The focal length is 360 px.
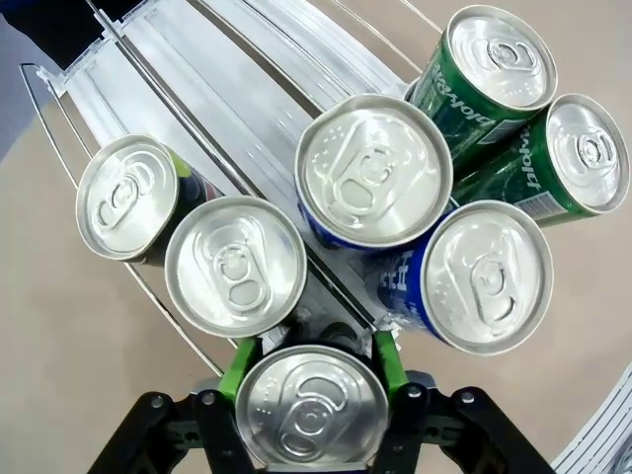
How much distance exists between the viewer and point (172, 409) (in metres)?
0.096

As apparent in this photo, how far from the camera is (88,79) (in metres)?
0.260

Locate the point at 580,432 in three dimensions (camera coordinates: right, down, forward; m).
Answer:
(0.251, 0.184, 0.236)

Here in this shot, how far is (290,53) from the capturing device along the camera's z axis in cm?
25.8

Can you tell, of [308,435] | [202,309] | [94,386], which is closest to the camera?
[308,435]

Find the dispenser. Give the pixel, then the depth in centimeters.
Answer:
(246, 59), 25.9 centimeters

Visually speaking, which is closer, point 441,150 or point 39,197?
point 441,150

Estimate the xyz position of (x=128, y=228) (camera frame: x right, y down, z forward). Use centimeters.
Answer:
(-7.5, -0.5, 12.8)

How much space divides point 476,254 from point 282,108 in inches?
7.69

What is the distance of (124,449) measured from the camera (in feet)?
0.244

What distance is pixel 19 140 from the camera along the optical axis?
260 millimetres

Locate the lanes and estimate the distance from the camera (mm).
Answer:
[208,89], 257 mm

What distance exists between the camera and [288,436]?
103 mm

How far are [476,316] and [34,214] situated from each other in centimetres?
35.1

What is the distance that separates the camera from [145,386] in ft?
0.799

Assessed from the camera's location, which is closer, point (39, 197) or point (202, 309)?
point (202, 309)

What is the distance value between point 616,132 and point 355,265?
18.0 centimetres

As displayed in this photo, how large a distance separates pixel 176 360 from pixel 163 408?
0.548 feet

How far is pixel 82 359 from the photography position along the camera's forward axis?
0.803 ft

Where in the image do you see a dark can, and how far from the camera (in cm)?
(312,405), 10.5 cm
